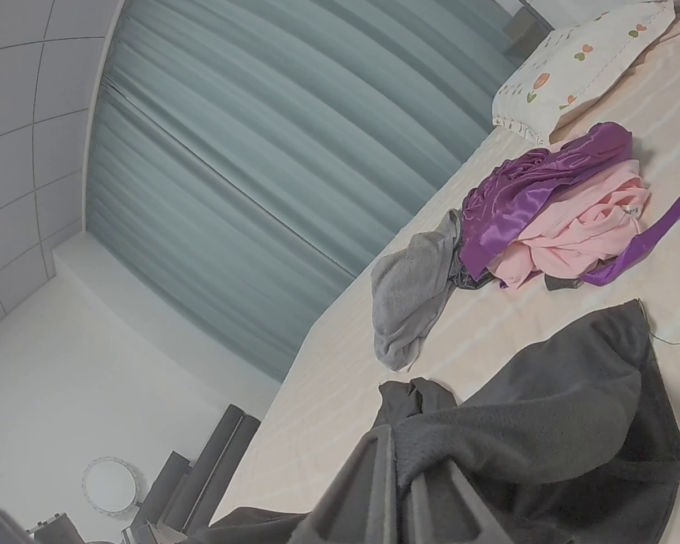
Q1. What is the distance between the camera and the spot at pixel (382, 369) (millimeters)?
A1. approx. 541 millimeters

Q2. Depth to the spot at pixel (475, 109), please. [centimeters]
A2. approx. 123.0 centimeters

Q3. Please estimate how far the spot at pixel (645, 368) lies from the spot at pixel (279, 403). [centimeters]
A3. approx. 128.2 centimeters

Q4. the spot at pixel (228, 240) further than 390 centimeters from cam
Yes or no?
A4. no

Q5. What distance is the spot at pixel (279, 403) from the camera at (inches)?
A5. approx. 47.3 inches

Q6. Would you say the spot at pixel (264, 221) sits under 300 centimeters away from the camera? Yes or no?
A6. yes

